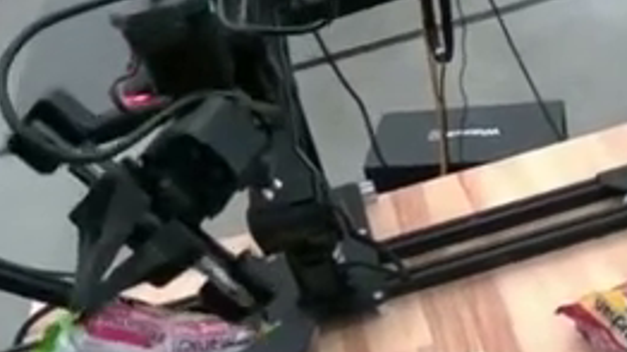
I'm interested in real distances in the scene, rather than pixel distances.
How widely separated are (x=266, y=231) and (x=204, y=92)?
26.0 cm

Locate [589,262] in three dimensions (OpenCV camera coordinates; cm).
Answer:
(28.7, 8.9, 77.7)

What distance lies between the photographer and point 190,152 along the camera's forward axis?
480mm

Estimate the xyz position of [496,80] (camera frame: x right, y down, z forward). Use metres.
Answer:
(0.676, -0.350, 2.822)

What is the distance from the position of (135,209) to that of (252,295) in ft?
0.33

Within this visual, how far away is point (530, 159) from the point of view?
3.066ft

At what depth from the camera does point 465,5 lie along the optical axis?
11.107ft

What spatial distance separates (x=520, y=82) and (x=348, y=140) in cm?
66.5

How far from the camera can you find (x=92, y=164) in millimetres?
481

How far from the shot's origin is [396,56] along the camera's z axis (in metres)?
3.10

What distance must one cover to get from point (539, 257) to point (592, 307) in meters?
0.14

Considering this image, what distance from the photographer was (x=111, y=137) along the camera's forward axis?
490mm

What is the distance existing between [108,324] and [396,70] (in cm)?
262.1

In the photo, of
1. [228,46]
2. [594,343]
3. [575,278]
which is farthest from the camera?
[575,278]

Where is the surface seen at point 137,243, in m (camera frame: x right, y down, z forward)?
(-0.103, 0.041, 0.477)

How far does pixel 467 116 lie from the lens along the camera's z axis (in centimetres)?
217.1

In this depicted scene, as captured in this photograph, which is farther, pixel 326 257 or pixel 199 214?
pixel 326 257

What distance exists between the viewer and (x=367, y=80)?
299.7 centimetres

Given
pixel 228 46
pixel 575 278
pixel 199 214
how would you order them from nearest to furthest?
pixel 199 214 → pixel 228 46 → pixel 575 278

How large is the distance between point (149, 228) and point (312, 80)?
2.68 meters

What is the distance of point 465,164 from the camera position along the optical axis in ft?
6.50

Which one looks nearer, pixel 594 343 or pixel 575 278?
pixel 594 343

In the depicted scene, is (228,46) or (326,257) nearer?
(228,46)
